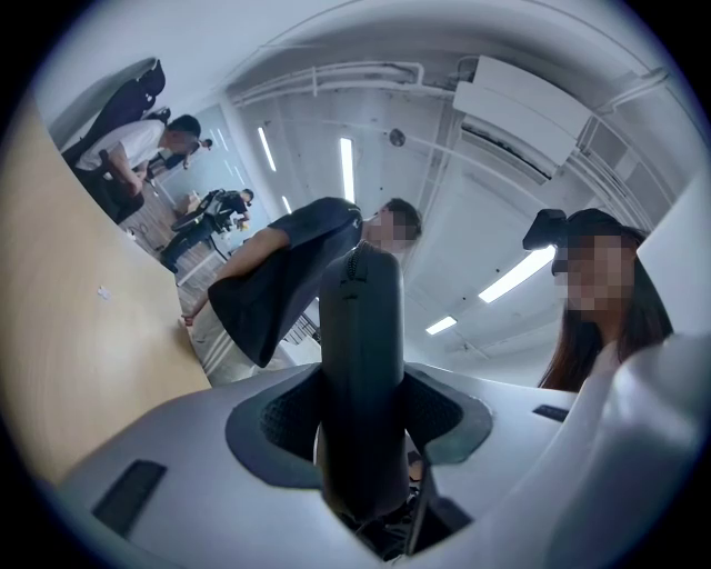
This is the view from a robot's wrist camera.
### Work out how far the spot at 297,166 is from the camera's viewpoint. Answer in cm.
380.8 centimetres

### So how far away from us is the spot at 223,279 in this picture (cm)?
41.3 centimetres

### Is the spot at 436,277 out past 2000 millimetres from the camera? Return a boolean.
true

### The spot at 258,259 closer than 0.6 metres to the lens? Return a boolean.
true

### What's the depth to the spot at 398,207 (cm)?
68.1 centimetres

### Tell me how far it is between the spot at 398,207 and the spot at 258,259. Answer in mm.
582 millimetres

